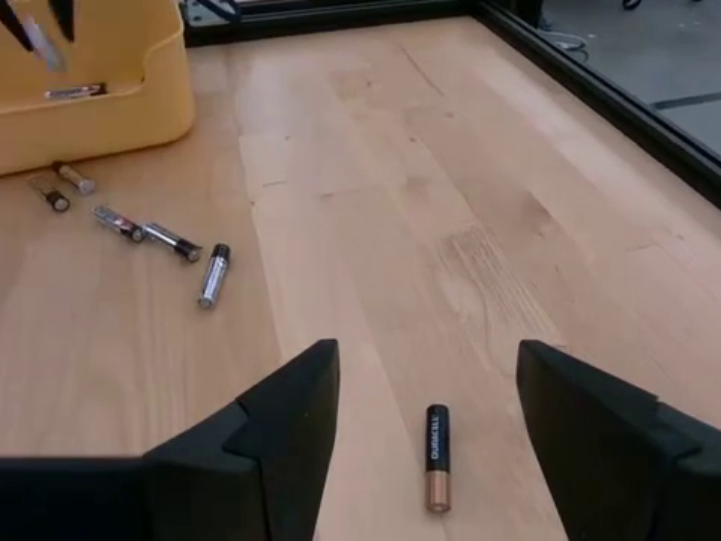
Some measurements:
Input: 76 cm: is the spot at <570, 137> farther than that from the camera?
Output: No.
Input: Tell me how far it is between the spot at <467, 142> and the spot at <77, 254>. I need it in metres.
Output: 0.293 m.
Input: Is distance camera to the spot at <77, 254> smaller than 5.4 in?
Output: No.
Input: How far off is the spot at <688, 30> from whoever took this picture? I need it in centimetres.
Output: 292.4 cm.
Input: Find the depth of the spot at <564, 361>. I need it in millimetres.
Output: 89 mm.
